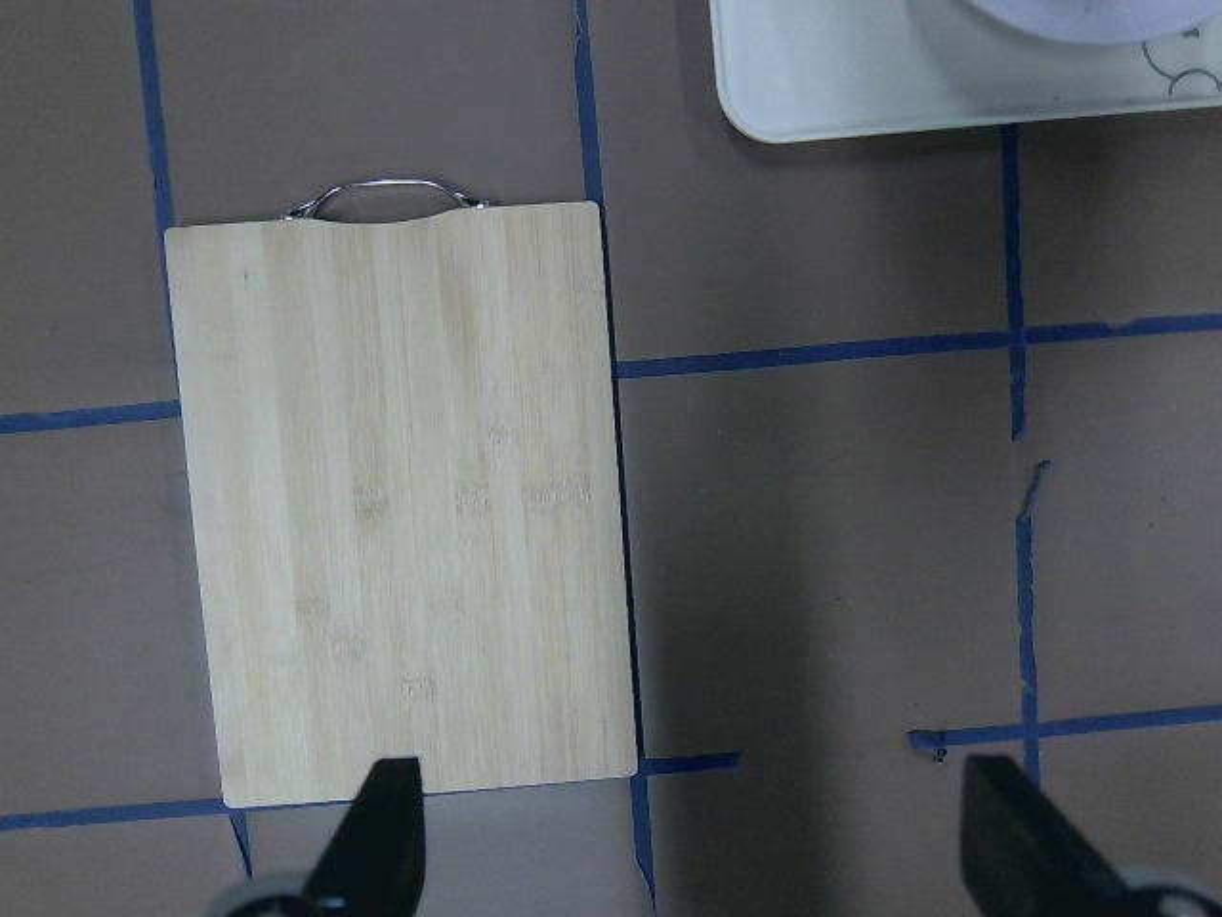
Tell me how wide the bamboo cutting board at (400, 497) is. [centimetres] 24.2
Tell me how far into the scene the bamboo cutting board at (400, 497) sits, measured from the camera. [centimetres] 50.6
